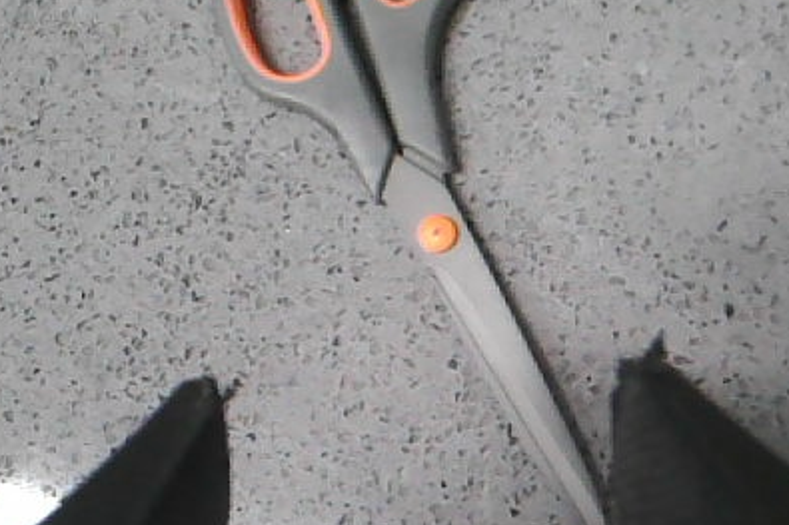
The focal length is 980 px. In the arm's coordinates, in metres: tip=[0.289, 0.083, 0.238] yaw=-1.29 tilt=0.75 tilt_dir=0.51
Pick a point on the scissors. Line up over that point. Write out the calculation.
Scissors: pixel (372, 82)
Going straight down, the gripper lands at: (537, 492)
Error right in the picture ≈ -0.036 m
Error up in the picture ≈ 0.106 m
Picture right, in the arm's axes = (cos(yaw), sin(yaw)) = (cos(-1.29), sin(-1.29)) = (0.277, -0.961)
Picture up, in the arm's axes = (-sin(yaw), cos(yaw)) = (0.961, 0.277)
Move = error right * picture right + error up * picture up = -0.036 * (0.277, -0.961) + 0.106 * (0.961, 0.277) = (0.092, 0.064) m
New position = tip + move = (0.289, 0.083) + (0.092, 0.064) = (0.381, 0.147) m
Distance to move = sqrt(0.092^2 + 0.064^2) = 0.112 m
Lined up before moving (within 0.02 m)? 0.112 >= 0.02, so no
